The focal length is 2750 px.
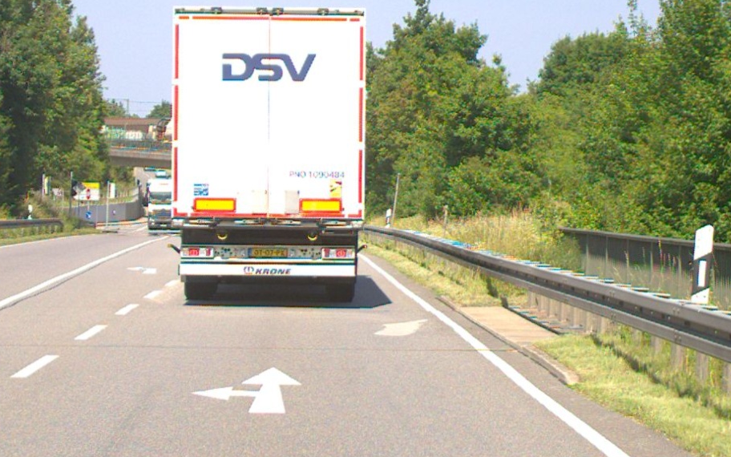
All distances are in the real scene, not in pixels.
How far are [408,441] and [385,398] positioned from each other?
3422mm

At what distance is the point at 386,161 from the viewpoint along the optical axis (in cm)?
3564

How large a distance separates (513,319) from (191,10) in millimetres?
6652

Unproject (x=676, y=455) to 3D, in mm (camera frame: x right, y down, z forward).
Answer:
(1802, 1307, 15943)

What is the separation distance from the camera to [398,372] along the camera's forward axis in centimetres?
2314

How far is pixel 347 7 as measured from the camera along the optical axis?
117 feet

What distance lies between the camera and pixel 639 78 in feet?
185

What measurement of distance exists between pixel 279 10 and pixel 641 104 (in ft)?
72.0

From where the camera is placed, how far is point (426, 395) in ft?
67.5

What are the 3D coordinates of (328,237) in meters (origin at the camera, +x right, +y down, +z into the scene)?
(-0.51, 0.13, 37.59)

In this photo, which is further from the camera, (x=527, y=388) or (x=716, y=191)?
(x=716, y=191)

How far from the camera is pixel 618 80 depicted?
69.1 m

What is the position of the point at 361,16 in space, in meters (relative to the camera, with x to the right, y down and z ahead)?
(-0.05, -2.74, 35.72)

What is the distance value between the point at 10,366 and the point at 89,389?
9.70 feet

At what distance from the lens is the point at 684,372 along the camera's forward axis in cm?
2232

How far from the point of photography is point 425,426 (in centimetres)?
1779

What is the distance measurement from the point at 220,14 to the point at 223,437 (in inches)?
767

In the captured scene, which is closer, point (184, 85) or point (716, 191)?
point (184, 85)

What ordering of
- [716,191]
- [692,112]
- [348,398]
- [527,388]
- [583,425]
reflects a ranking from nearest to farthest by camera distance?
[583,425] < [348,398] < [527,388] < [716,191] < [692,112]

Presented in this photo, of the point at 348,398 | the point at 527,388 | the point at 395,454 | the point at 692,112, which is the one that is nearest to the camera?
the point at 395,454

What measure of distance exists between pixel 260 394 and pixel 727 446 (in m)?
5.15

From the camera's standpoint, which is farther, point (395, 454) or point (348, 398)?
point (348, 398)

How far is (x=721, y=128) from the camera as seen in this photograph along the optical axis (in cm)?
4523
